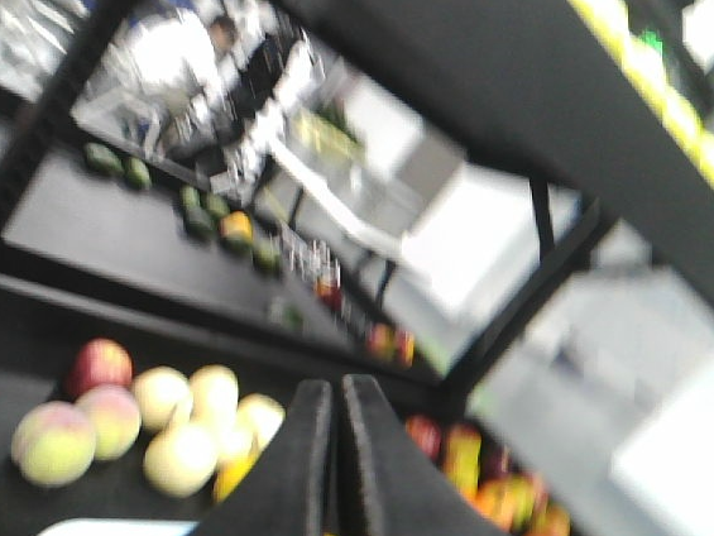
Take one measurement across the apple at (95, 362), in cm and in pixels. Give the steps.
Physical span ~ 5.6 cm
Edges: (90, 341), (100, 383)
Apparent span = sqrt((100 - 90)**2 + (383 - 341)**2) = 43 px
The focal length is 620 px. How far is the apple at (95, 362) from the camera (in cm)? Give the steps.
Depth = focal length * physical span / apparent span = 620 * 5.6 / 43 = 80.7 cm
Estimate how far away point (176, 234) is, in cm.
147.0
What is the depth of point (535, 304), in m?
1.20
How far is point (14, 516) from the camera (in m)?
0.60
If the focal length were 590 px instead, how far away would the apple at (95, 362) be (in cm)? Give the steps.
Depth = focal length * physical span / apparent span = 590 * 5.6 / 43 = 76.8 cm
